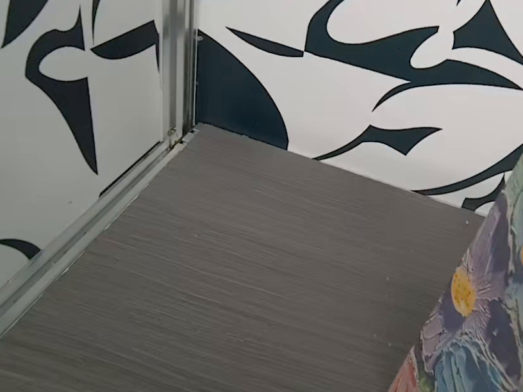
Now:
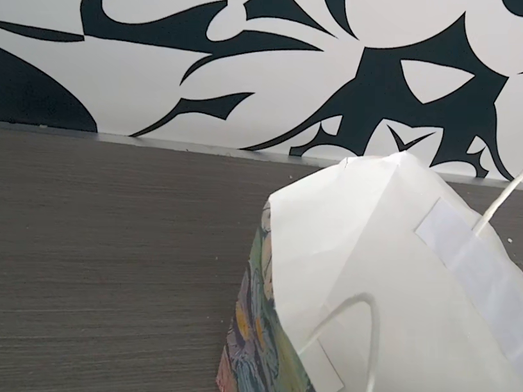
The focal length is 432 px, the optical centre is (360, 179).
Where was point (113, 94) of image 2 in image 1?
[311, 113]
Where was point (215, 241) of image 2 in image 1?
[386, 263]
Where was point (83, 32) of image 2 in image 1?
[304, 48]
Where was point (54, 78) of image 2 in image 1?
[268, 90]
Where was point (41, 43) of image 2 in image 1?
[268, 55]
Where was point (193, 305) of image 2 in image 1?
[360, 318]
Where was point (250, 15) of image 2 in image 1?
[457, 44]
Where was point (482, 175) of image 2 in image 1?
out of view
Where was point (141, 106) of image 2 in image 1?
[332, 128]
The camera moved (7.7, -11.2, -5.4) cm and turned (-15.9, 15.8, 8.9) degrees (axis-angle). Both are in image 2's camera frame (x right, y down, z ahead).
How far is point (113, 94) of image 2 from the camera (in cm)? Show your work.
In image 1: (311, 113)
Lens distortion: small, but non-square pixels can throw off triangulation
Depth by eye ≈ 56.0 cm
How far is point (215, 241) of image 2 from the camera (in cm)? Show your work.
In image 1: (386, 263)
Lens distortion: small
Without the rotation = (386, 263) rotated by (15.9, -15.8, -8.9) degrees = (269, 147)
Shift in y = 147 − 241 = -94 px
Pixels from centre = 147 − 179 = -32 px
Depth = (focal length × move down − pixels from centre × move ahead) / shift = (432 × (-11.2) − (-32) × (-5.4)) / (-94) = (-4838.4 − 172.8) / (-94) = -5011.2 / (-94) = 53.3 cm
